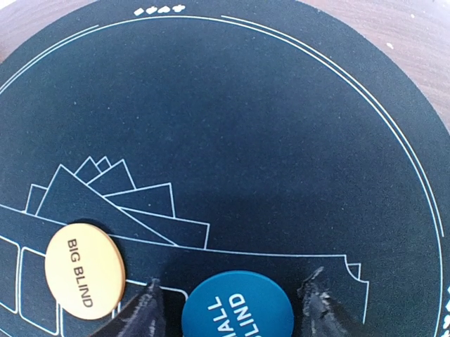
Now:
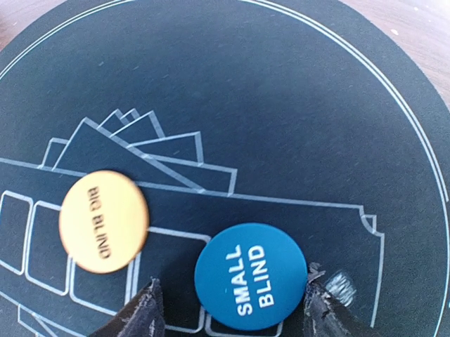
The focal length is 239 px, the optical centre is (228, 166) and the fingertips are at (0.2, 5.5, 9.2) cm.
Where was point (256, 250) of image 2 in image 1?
[237, 297]
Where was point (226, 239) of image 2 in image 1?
[207, 289]
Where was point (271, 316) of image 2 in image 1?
out of view
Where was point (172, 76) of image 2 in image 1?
[144, 117]
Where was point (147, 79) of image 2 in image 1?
[119, 121]
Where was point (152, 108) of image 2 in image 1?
[124, 155]
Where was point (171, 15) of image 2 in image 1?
[145, 44]
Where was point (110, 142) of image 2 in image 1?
[86, 191]
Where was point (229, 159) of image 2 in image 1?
[203, 212]
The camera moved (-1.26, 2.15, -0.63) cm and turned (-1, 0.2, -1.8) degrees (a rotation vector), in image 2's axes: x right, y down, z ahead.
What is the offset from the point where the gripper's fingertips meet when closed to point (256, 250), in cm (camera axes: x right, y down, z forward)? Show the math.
In image 1: (237, 297)
Lens distortion: too large to triangulate
Depth by eye ~ 9.3 cm
Right of the camera ~ 1.2 cm
Down from the camera ~ 3.4 cm
From the fingertips = (right, down, depth) - fingertips = (1.2, 3.4, 9.3) - (0.2, 5.5, 9.2) = (1.0, -2.1, 0.1) cm
Between the fingers? maybe
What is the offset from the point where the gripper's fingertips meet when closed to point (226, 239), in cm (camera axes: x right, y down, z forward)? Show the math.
In image 1: (207, 289)
Lens distortion: too large to triangulate
Depth by eye ~ 9.5 cm
Right of the camera = (x - centre x) * depth / focal length = (226 - 228) * 9.5 / 239 = -0.1 cm
Down from the camera = (y - centre y) * depth / focal length = (239 - 166) * 9.5 / 239 = 2.9 cm
From the fingertips = (right, down, depth) - fingertips = (-0.1, 2.9, 9.5) - (0.2, 5.5, 9.2) = (-0.3, -2.6, 0.3) cm
Between the fingers? no
